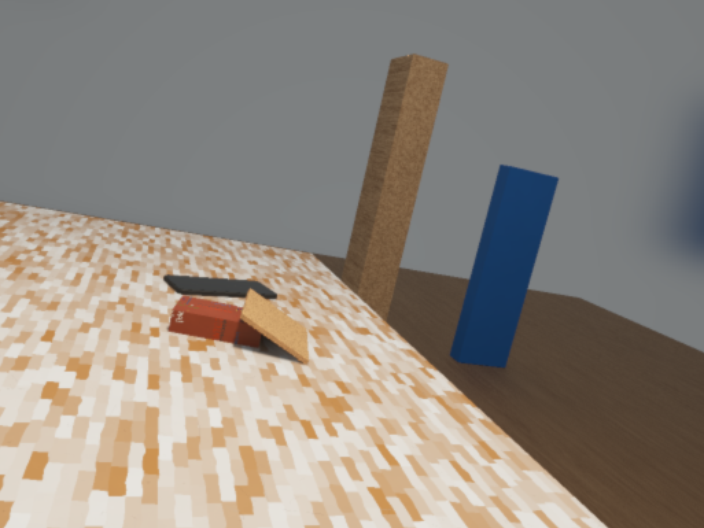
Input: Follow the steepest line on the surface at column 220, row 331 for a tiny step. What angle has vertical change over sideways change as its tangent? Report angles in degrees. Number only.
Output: 90
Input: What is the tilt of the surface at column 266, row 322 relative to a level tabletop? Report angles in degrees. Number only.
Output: 25
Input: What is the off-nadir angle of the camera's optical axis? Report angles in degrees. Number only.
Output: 80
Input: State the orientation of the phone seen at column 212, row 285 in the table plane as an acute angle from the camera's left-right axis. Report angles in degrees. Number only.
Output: 35
